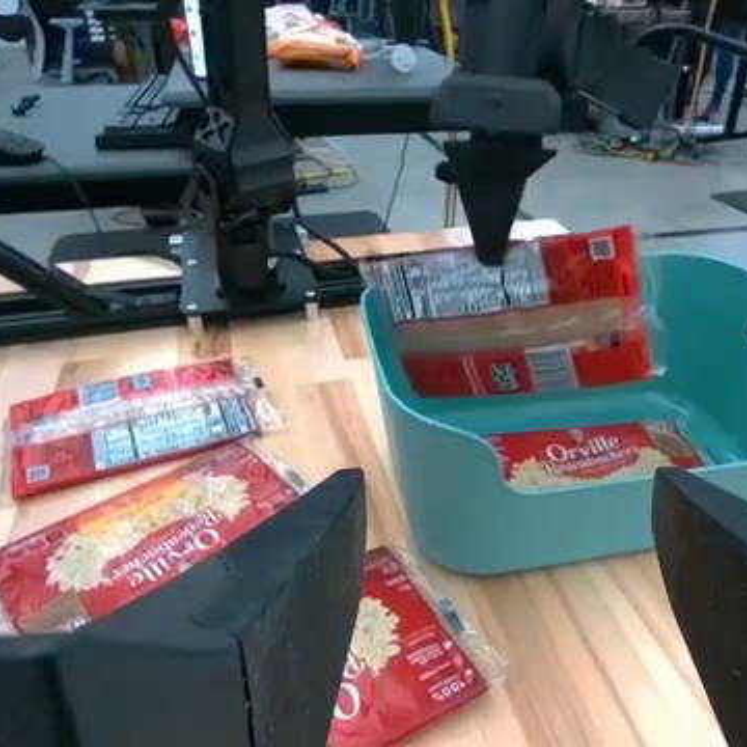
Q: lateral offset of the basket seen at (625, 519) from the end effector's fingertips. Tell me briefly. 3.3in right, approximately.
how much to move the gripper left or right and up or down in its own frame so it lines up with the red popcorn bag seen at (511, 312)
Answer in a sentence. It's 1.0in right and 2.2in down in the gripper's frame.
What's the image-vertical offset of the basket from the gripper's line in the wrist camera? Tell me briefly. Estimate: 5.9in down.
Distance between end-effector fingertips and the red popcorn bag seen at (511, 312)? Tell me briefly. Close to 12.7in.
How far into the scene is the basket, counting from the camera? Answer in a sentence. It's roughly 14.7in from the lens.
